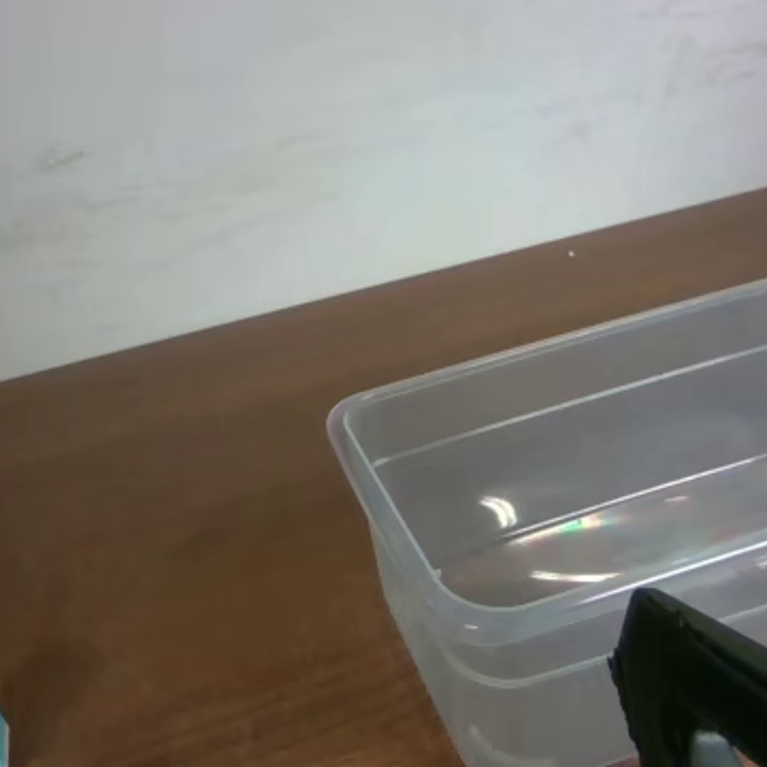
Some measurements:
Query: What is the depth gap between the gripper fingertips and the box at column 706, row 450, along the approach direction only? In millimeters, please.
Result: Roughly 225 millimeters.
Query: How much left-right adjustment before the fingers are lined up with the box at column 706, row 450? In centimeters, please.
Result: I'd say 20.9 centimeters to the right.
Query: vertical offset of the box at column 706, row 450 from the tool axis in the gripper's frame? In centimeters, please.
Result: Go 10.9 centimeters down.
